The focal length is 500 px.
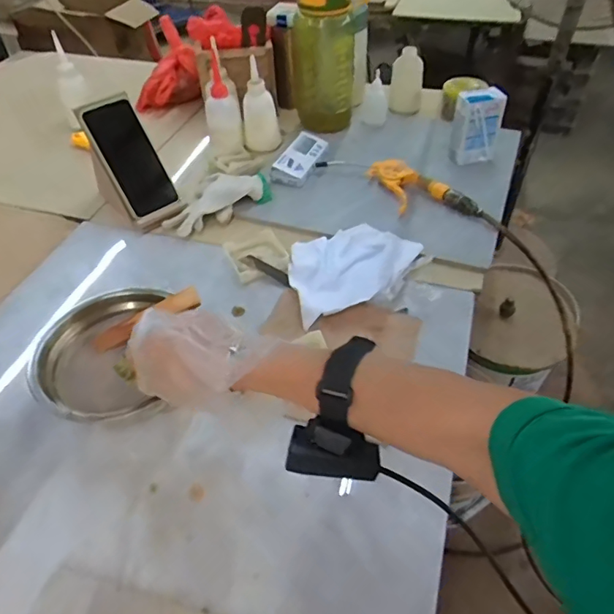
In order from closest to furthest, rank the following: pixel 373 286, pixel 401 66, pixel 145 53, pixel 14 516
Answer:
pixel 14 516, pixel 373 286, pixel 401 66, pixel 145 53

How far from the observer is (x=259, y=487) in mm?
485

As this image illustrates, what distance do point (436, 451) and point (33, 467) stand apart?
395 mm

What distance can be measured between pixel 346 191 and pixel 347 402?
0.53m

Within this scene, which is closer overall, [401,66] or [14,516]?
[14,516]

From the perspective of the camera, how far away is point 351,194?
0.83 meters

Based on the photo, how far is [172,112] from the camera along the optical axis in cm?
105.7

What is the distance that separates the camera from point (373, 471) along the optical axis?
37.9 centimetres

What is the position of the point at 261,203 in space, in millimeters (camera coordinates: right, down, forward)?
(-72, -164, 799)

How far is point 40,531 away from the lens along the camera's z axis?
0.45m

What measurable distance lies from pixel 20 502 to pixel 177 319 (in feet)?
0.78

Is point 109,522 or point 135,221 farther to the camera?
point 135,221

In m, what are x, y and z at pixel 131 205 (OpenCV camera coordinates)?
(-0.266, -0.155, 0.764)

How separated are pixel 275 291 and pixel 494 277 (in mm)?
761

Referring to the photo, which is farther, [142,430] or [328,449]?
[142,430]

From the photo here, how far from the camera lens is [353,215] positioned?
81.2 centimetres

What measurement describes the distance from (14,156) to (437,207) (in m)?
0.84

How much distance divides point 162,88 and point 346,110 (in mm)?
391

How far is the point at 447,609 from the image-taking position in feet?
3.31

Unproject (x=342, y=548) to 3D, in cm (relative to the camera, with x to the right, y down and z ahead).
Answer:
(3.1, 21.4, 44.6)

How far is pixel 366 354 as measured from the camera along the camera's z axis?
14.98 inches

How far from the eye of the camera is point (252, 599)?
0.41 m

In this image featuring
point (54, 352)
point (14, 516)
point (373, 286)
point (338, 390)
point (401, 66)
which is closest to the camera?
point (338, 390)
